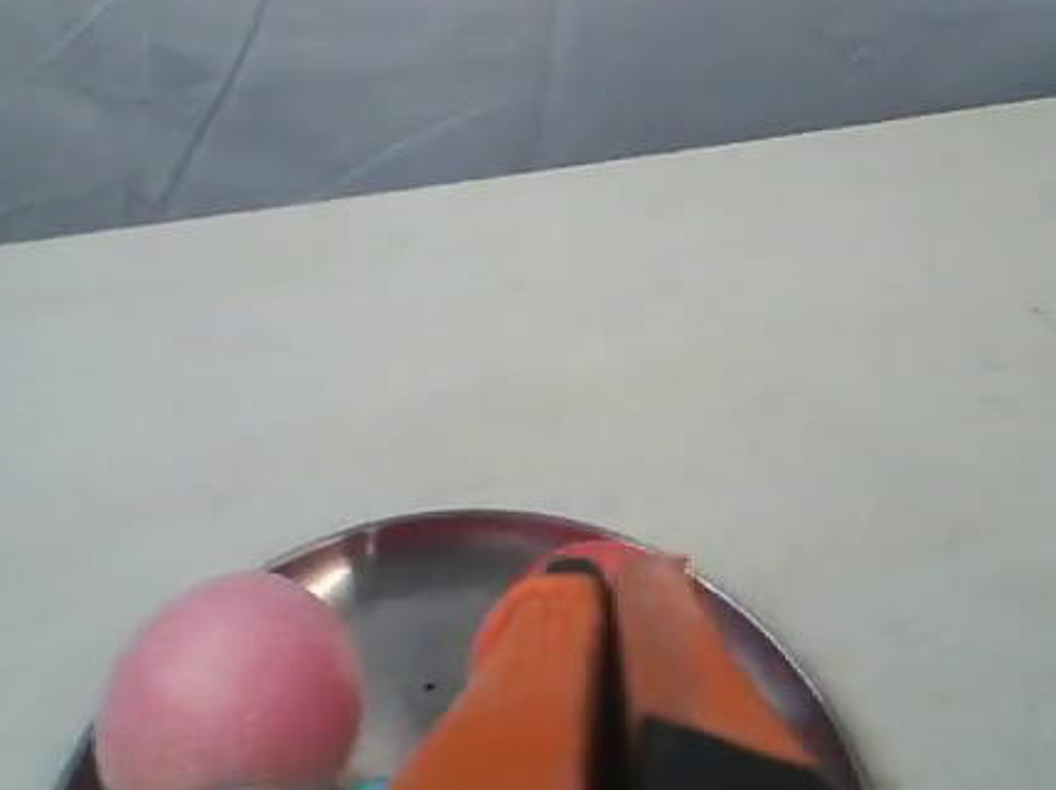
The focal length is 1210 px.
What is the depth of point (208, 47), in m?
0.699
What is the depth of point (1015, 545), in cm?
51.8
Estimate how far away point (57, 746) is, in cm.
40.4
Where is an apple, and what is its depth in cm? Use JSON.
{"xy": [230, 710], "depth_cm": 34.5}
